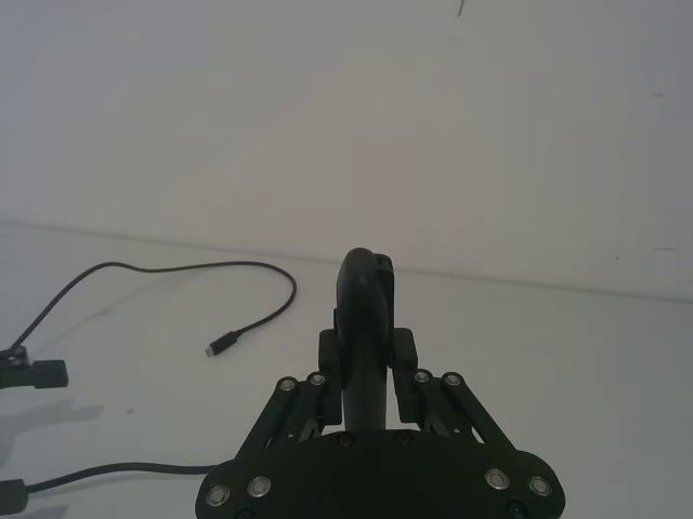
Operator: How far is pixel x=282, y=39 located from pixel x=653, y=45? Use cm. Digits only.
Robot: 34
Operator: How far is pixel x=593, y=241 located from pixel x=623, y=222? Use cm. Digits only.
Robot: 4
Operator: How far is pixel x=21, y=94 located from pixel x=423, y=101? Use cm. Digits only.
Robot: 48
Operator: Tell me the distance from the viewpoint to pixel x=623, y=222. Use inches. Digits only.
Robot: 18
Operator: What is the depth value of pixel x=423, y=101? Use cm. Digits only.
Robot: 43
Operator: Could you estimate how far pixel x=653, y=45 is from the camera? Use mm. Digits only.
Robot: 375
